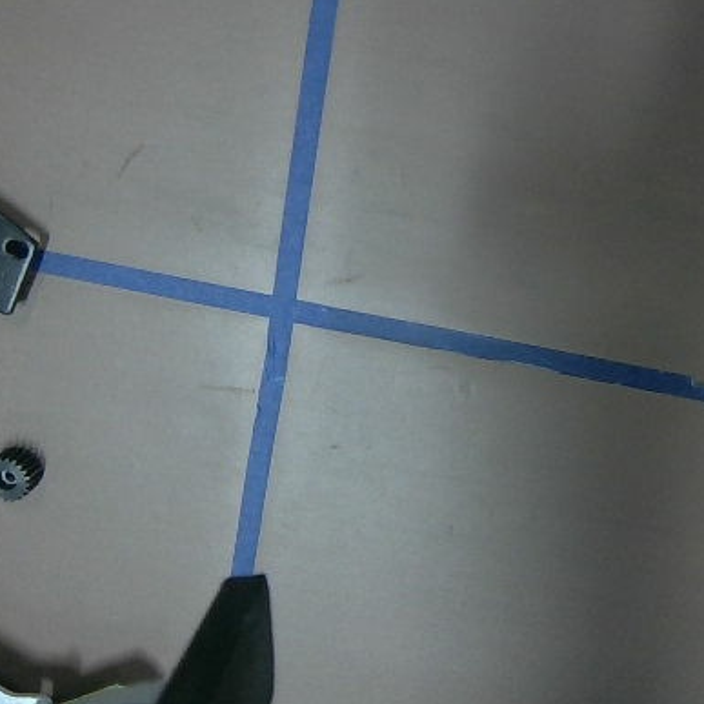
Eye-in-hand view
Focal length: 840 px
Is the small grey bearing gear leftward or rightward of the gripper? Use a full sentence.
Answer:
From the hand's current position, the small grey bearing gear is to the left.
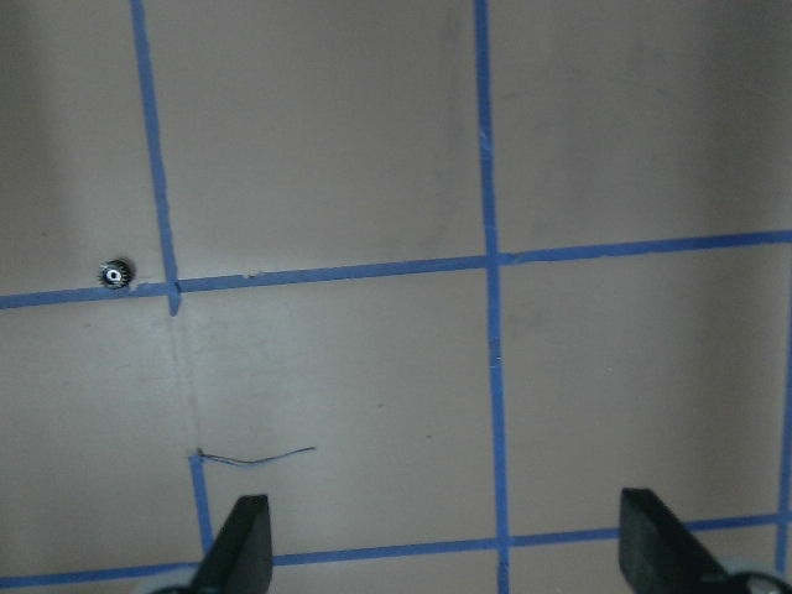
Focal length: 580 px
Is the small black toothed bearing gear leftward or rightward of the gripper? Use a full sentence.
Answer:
From the hand's current position, the small black toothed bearing gear is to the left.
